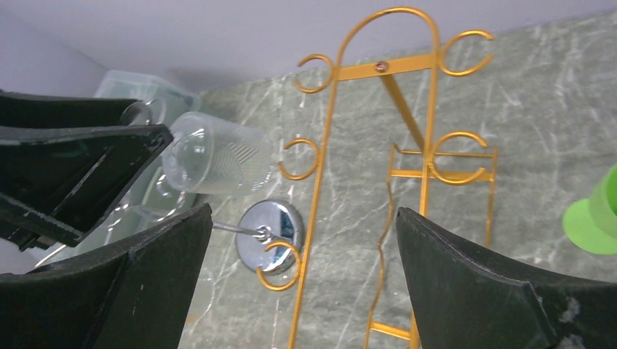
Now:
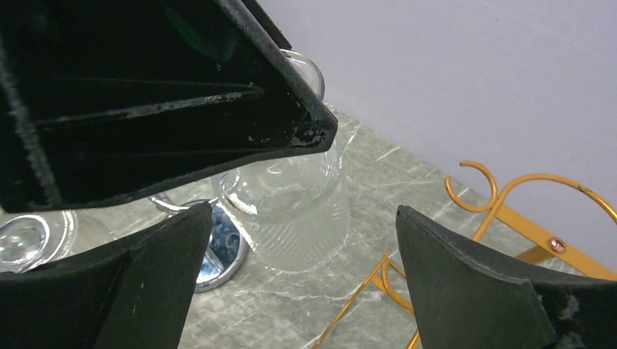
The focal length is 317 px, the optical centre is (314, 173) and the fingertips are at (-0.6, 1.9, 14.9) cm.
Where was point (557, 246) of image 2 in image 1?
[381, 67]
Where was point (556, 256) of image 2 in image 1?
[388, 74]
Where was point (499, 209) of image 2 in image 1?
[338, 73]
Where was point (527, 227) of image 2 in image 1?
[359, 71]
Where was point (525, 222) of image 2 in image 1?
[357, 68]
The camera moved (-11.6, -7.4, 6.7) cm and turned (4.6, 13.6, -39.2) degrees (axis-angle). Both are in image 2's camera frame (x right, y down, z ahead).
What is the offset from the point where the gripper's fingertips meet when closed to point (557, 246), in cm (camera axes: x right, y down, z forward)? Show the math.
Same point in image 1: (381, 67)
Lens distortion: small
Corrected for the turn = (381, 67) rotated by (-4.6, -13.6, 39.2) degrees = (350, 135)
Parallax in x = 350 - 557 = -207 px
Pixels from centre = 350 - 314 = 36 px
Depth = (focal length * move right - pixels from centre * move ahead) / parallax = (317 * (-11.6) - 36 * 6.7) / (-207) = (-3677.2 - 241.2) / (-207) = -3918.4 / (-207) = 18.9 cm
Right of the camera ≈ 14.7 cm
Down from the camera ≈ 4.5 cm
Offset = (right, down, depth) - fingertips = (14.7, 4.5, 18.9) - (-0.6, 1.9, 14.9) = (15.3, 2.6, 4.0) cm
If I closed now, would that point be between the fingertips? no
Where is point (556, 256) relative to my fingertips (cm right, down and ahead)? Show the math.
Same point in image 1: (388, 74)
Lens distortion: small
Corrected for the turn = (388, 74) rotated by (-4.6, -13.6, 39.2) degrees = (351, 144)
Parallax in x = 351 - 556 = -205 px
Pixels from centre = 351 - 314 = 37 px
Depth = (focal length * move right - pixels from centre * move ahead) / parallax = (317 * (-11.6) - 37 * 6.7) / (-205) = (-3677.2 - 247.9) / (-205) = -3925.1 / (-205) = 19.1 cm
Right of the camera ≈ 14.8 cm
Down from the camera ≈ 5.1 cm
Offset = (right, down, depth) - fingertips = (14.8, 5.1, 19.1) - (-0.6, 1.9, 14.9) = (15.4, 3.2, 4.2) cm
If I closed now, would that point be between the fingertips? no
